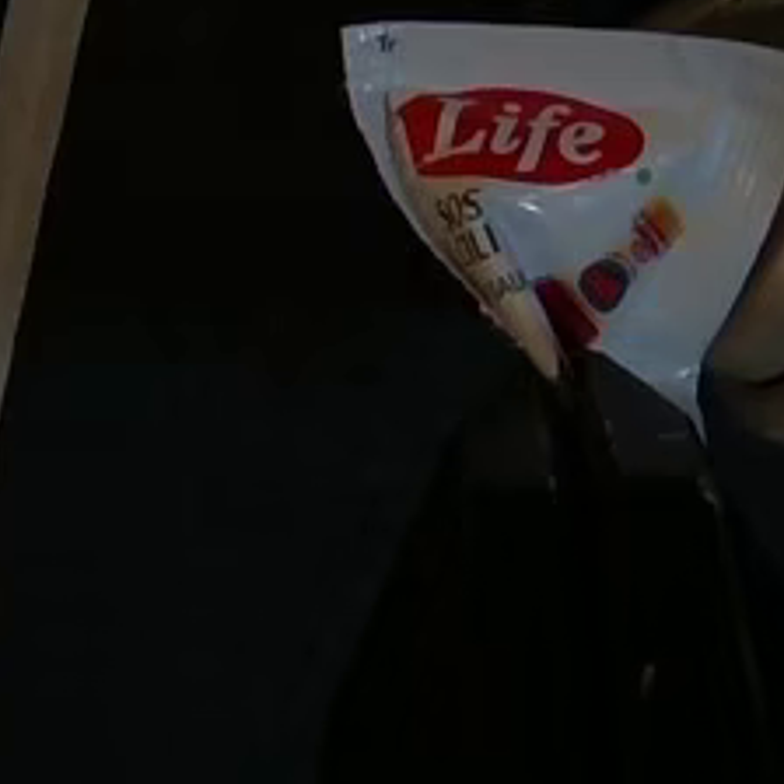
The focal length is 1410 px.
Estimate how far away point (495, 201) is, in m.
0.111
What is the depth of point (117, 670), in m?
0.675
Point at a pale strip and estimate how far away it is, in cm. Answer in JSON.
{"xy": [12, 253], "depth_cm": 64.8}
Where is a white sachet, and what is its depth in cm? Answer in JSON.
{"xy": [572, 201], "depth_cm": 11.3}
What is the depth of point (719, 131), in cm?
11.6
